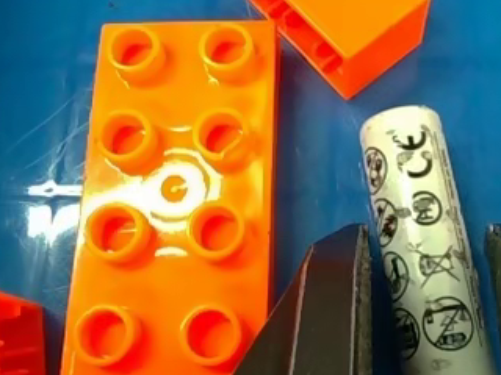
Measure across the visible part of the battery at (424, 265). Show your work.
True size ≈ 1.4 cm
Opposite edges: (386, 273), (472, 256)
Size in pixels = √((472 − 386)² + (273 − 256)²) = 88 px
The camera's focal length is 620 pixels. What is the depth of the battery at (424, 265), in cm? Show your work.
Depth = focal length × true size ÷ size in pixels = 620 × 1.4 ÷ 88 = 9.9 cm
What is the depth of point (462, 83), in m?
0.12
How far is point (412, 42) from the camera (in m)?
0.11
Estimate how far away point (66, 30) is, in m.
0.12
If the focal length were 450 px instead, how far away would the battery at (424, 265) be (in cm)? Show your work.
Depth = focal length × true size ÷ size in pixels = 450 × 1.4 ÷ 88 = 7.2 cm
